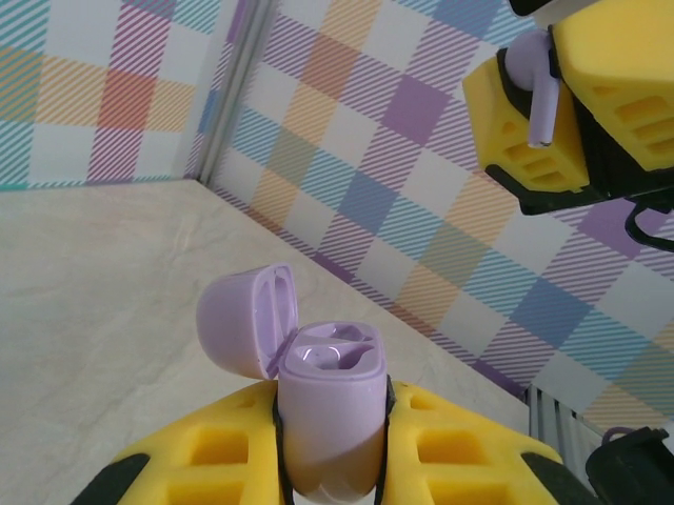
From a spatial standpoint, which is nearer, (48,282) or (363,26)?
(48,282)

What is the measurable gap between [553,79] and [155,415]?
360mm

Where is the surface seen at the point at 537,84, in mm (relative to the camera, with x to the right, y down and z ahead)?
(53, -44, 106)

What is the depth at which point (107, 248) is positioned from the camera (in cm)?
50.5

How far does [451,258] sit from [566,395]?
0.288 metres

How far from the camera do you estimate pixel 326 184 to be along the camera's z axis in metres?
0.777

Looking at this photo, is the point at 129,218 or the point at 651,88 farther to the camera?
the point at 129,218

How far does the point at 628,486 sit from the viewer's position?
0.339 metres

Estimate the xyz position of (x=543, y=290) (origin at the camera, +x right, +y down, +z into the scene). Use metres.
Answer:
(0.338, 0.059, 0.652)

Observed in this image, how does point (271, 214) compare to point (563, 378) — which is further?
point (271, 214)

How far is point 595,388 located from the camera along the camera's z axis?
25.47 inches

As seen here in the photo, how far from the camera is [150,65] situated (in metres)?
0.635

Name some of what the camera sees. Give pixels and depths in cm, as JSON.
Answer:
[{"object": "purple charging case", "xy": [329, 416], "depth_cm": 6.7}]

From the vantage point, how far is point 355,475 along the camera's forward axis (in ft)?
0.229

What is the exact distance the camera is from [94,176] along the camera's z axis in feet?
2.145

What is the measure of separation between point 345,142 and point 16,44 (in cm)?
47.7

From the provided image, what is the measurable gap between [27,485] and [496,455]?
0.320m

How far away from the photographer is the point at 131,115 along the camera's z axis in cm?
65.3
